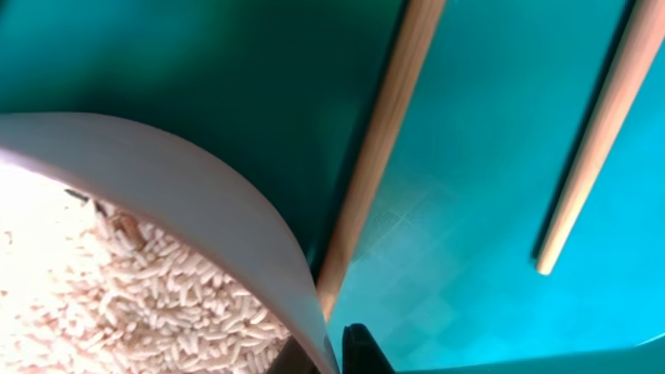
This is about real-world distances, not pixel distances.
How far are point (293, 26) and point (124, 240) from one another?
61mm

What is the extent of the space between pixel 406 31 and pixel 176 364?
9.7 cm

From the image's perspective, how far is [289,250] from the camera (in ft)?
0.301

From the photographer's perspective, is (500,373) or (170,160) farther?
(500,373)

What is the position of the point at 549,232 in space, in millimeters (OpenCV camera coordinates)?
(58, 12, 107)

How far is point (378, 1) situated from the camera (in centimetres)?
8.3

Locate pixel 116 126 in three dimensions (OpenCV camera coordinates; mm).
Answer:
(-45, -12, 85)

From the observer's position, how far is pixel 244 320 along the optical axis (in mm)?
103

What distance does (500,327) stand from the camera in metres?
0.122

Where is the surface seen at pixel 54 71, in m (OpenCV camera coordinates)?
(-0.060, -0.025, 0.088)

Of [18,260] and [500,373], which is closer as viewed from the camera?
[18,260]

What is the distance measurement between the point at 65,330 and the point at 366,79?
0.312ft

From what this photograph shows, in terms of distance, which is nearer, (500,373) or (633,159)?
(633,159)

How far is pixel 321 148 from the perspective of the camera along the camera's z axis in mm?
96

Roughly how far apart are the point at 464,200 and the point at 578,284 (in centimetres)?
4.7

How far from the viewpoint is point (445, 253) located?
110 millimetres

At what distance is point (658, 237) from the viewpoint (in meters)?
0.110

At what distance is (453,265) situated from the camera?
0.112 m

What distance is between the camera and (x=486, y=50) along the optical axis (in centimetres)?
8.7

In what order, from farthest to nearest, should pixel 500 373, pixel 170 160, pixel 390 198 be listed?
1. pixel 500 373
2. pixel 390 198
3. pixel 170 160

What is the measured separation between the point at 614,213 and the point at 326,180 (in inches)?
3.01

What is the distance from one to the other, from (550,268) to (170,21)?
4.43 inches

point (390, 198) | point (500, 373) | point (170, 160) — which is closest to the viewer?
point (170, 160)
